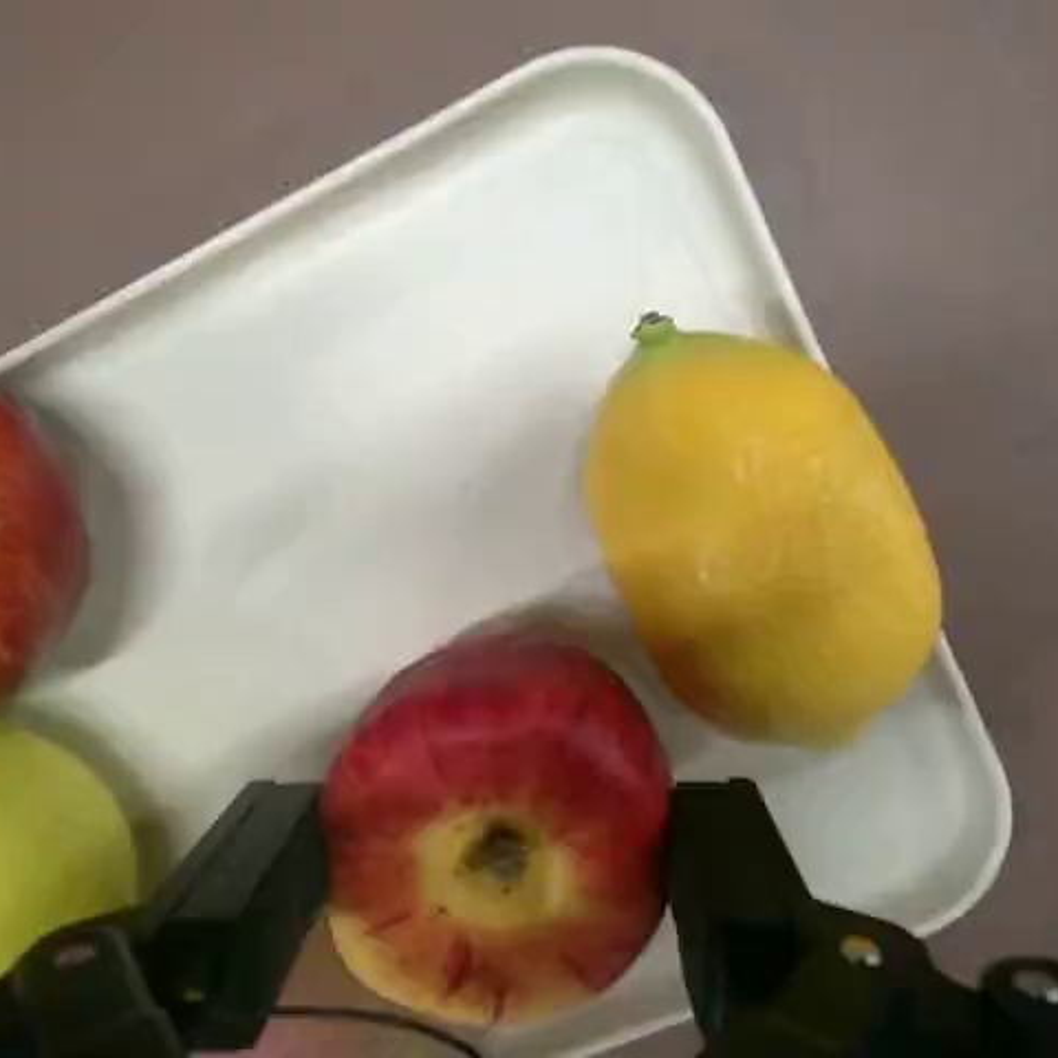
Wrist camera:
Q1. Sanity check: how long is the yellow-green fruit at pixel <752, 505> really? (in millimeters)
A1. Approximately 92 mm

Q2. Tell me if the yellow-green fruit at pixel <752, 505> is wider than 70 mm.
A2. No

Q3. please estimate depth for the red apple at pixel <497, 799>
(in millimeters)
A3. Approximately 128 mm

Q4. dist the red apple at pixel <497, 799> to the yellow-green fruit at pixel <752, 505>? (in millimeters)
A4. Approximately 63 mm

